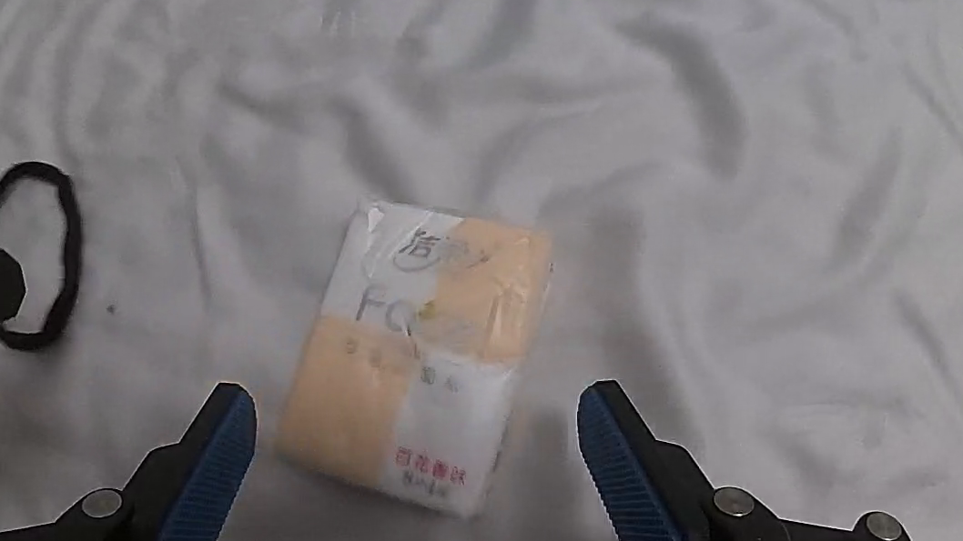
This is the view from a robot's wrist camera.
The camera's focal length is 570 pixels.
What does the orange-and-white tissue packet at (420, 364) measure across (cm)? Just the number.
4.9
